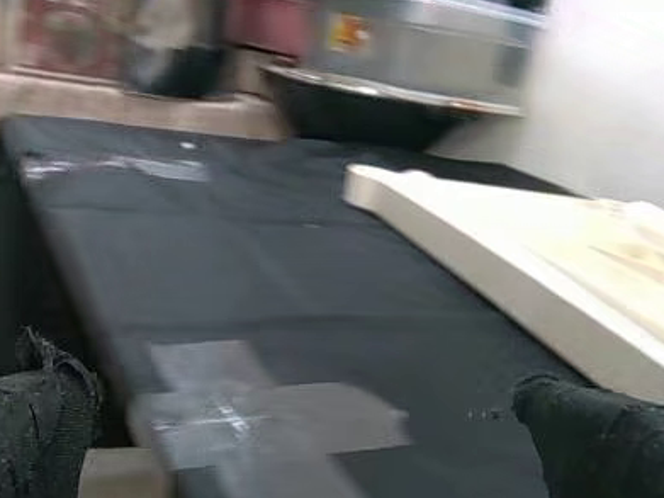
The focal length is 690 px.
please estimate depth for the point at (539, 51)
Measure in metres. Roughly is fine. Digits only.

1.16

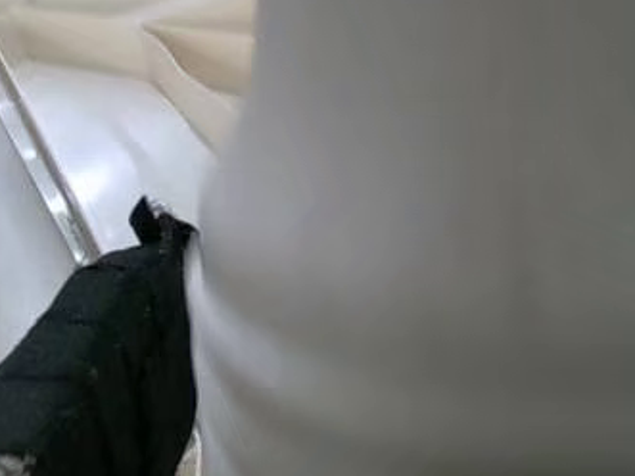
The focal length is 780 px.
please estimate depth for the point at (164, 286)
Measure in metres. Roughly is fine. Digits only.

0.08

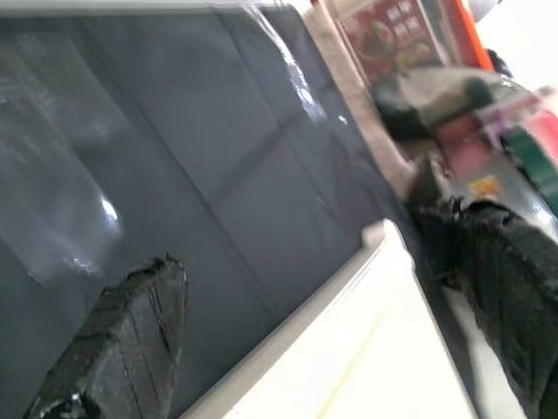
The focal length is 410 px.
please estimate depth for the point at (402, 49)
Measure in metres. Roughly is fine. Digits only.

1.01

